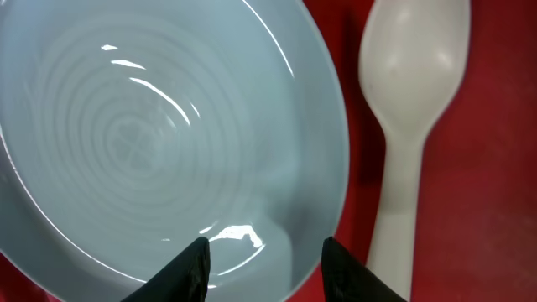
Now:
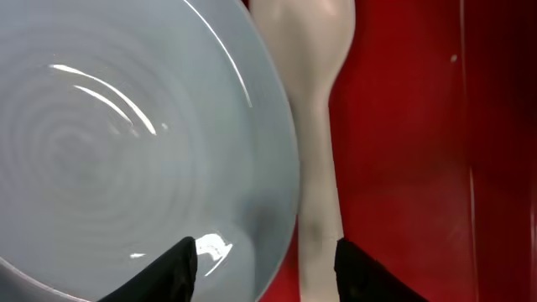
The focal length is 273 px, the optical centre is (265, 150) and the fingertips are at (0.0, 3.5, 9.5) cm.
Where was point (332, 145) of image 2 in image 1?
[419, 184]
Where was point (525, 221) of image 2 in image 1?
out of view
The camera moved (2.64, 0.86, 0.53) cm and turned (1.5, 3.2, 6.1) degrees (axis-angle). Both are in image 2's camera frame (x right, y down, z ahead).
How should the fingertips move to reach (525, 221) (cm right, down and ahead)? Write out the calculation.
Same point in image 1: out of view, so can't triangulate
Depth ≈ 9.8 cm
Right of the camera = (x - centre x) * depth / focal length = (525 - 265) * 9.8 / 273 = 9.3 cm
Down from the camera = (y - centre y) * depth / focal length = (221 - 150) * 9.8 / 273 = 2.5 cm
Offset = (right, down, depth) - fingertips = (9.3, 2.5, 9.8) - (0.0, 3.5, 9.5) = (9.3, -1.0, 0.3) cm
If I closed now, would that point be between the fingertips? no
